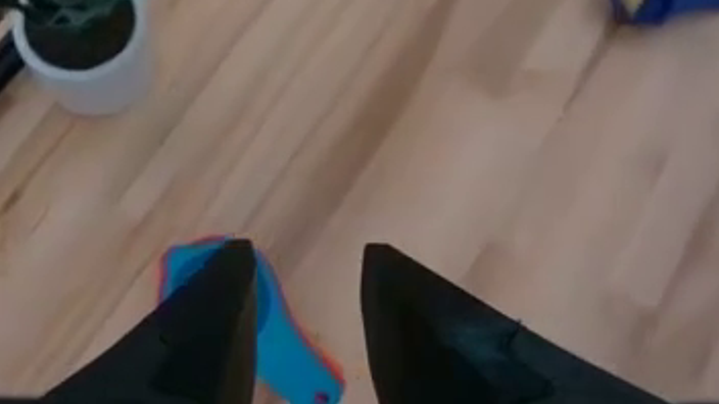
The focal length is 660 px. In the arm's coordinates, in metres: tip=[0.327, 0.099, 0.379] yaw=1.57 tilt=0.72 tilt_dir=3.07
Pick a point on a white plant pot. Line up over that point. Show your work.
White plant pot: pixel (97, 90)
Going straight down, the gripper lands at: (246, 390)
Gap right in the image ≈ -0.112 m
Gap up in the image ≈ 0.204 m
Image right, in the arm's axes = (cos(yaw), sin(yaw)) = (cos(1.57), sin(1.57)) = (0.001, 1.000)
Image up, in the arm's axes = (-sin(yaw), cos(yaw)) = (-1.000, 0.001)
Move = gap right * image right + gap up * image up = -0.112 * (0.001, 1.000) + 0.204 * (-1.000, 0.001) = (-0.204, -0.112) m
Goal = tip + move = (0.327, 0.099) + (-0.204, -0.112) = (0.123, -0.013) m
Length of the move = sqrt((-0.204)^2 + (-0.112)^2) = 0.233 m
Lined up to begin with (within 0.02 m)? 0.233 >= 0.02, so no
